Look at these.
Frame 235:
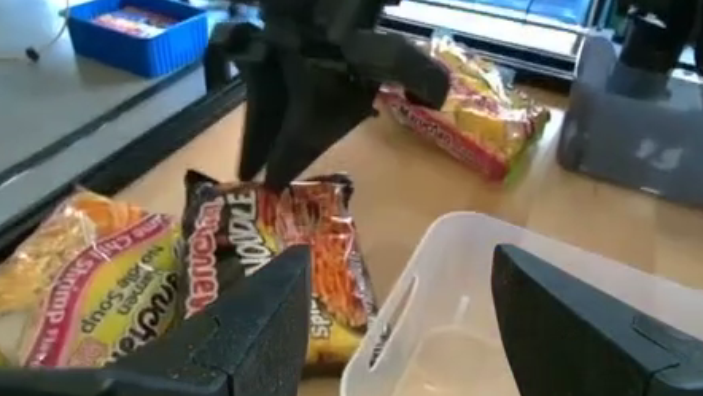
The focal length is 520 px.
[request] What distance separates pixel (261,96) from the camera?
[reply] The camera is 317 millimeters from pixel (261,96).
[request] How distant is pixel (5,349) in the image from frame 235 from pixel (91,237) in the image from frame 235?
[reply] ~74 millimeters
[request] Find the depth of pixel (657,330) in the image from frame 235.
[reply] Roughly 68 millimeters from the viewpoint.
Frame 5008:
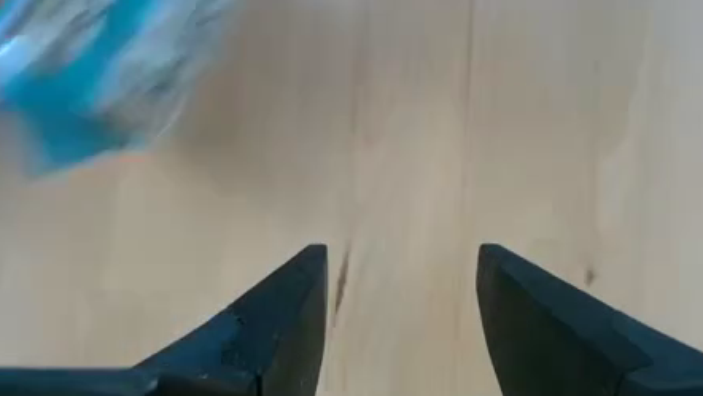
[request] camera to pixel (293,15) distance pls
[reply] Roughly 216 millimeters.
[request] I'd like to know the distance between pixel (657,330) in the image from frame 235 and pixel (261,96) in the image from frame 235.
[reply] Roughly 278 millimeters in a straight line.
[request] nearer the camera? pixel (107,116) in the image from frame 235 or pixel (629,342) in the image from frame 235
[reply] Pixel (629,342) in the image from frame 235, it seems.
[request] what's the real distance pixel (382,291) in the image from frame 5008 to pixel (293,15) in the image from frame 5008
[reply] Looks like 121 millimeters.
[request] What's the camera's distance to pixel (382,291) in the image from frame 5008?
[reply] It's roughly 193 millimeters from the lens.
